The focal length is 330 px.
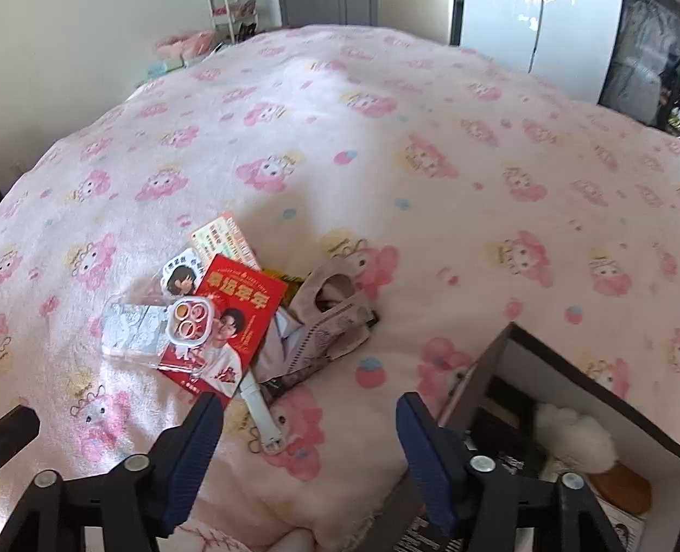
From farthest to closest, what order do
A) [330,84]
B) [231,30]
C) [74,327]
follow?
[231,30] → [330,84] → [74,327]

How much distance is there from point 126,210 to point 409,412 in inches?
18.76

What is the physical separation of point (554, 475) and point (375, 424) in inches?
6.82

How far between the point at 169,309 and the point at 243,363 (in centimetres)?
10.6

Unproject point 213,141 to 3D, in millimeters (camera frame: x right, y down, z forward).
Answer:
(-212, -237, 516)

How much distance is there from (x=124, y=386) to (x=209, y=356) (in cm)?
10.0

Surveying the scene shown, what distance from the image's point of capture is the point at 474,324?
32.1cm

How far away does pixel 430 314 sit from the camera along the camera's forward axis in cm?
32.7

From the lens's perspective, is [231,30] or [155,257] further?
[231,30]

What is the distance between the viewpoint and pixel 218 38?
1.578m

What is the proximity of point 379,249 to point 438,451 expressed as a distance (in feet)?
0.986

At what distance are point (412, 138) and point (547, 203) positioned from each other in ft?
0.761

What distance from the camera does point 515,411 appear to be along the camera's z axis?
235 mm

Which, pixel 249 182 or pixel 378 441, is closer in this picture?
pixel 378 441

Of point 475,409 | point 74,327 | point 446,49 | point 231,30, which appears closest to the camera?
point 475,409

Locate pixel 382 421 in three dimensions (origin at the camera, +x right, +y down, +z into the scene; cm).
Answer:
(3.9, 12.3, 26.6)

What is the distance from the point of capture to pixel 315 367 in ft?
0.956

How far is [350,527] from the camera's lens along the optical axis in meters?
0.211

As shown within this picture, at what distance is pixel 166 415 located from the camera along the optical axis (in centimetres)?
25.6

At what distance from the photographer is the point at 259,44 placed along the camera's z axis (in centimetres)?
85.4

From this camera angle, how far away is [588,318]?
1.072ft

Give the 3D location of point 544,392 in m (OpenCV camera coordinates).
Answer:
(0.175, 0.092, 0.231)
